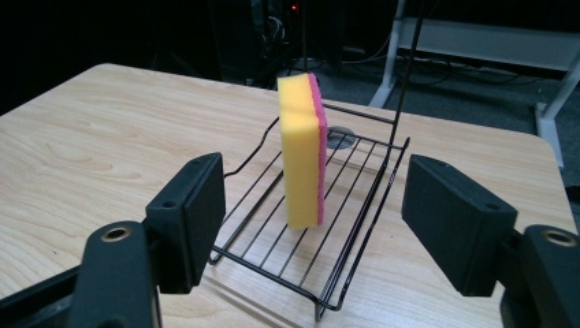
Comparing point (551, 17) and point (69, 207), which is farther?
point (551, 17)

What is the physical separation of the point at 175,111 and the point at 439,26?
1.365 metres

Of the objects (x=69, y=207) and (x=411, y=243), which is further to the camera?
(x=69, y=207)

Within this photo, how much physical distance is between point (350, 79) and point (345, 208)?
1.577 metres

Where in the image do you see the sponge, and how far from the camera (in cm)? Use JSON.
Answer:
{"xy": [301, 149], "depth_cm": 19.6}

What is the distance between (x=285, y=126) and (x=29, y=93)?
124.9 centimetres

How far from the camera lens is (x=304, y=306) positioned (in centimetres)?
24.3

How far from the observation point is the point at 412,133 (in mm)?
395

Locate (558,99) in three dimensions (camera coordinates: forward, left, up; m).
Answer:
(1.257, -1.146, 0.276)

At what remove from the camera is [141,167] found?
38.4 centimetres

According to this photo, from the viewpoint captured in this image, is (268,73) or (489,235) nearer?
(489,235)

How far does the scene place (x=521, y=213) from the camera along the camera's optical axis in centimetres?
29.2

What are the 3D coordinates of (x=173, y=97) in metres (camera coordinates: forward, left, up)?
(0.508, 0.199, 0.113)

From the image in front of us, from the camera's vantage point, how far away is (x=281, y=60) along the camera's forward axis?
1.720m

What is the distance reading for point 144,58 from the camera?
147.7 centimetres

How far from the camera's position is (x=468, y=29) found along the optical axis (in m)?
1.321

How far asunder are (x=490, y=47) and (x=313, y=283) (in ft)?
4.989

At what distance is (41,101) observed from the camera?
0.533 meters
